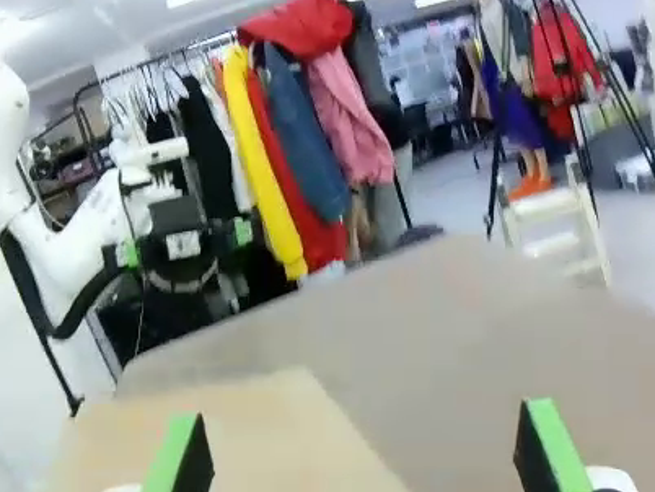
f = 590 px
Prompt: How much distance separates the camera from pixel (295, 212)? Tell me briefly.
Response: Looks like 1.84 metres.

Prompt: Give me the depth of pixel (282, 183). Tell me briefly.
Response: Roughly 1.82 metres.

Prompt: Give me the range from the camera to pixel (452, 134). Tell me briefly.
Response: Somewhere near 5.61 metres.

